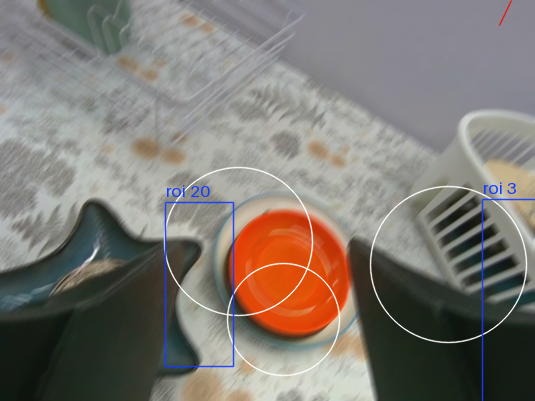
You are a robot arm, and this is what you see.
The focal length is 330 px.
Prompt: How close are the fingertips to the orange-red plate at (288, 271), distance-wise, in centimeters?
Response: 26.4

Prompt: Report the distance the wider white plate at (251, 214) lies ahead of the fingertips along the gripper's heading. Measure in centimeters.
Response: 19.5

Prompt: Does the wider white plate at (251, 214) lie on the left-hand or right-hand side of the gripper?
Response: left

